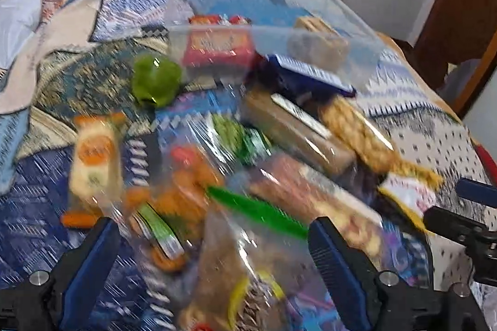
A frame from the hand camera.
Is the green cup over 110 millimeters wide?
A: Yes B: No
B: No
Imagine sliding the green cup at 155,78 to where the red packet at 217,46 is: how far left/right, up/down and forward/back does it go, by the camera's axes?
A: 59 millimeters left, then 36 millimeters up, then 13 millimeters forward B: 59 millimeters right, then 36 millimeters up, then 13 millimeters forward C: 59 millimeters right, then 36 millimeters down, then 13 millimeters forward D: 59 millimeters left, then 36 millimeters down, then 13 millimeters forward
B: 59 millimeters right, then 36 millimeters up, then 13 millimeters forward
